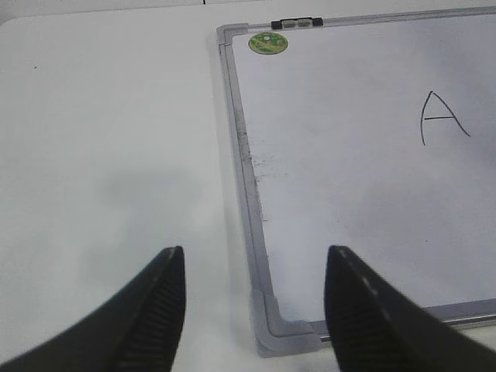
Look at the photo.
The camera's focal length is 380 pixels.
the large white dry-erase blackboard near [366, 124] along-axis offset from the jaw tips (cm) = 31.9
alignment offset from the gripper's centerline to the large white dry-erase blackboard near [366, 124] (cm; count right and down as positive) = (12.8, 3.0)
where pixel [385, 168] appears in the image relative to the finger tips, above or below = above
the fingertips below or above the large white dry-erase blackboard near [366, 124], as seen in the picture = below
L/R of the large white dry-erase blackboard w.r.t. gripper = right
